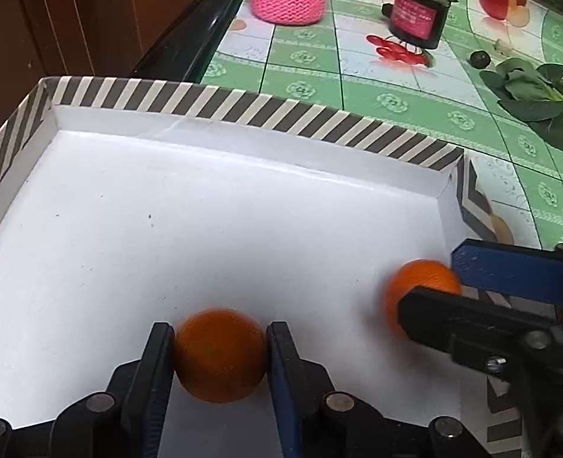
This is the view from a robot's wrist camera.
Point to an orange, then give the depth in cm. 221,354, 10.2cm
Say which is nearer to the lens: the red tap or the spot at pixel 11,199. The camera can't see the red tap from here.
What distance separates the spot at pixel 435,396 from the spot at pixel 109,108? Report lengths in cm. Around 20.0cm.
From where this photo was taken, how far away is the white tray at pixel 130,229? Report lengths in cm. 14.8cm.
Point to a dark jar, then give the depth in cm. 415,12, 29.7cm
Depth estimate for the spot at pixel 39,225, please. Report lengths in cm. Approximately 13.8cm.
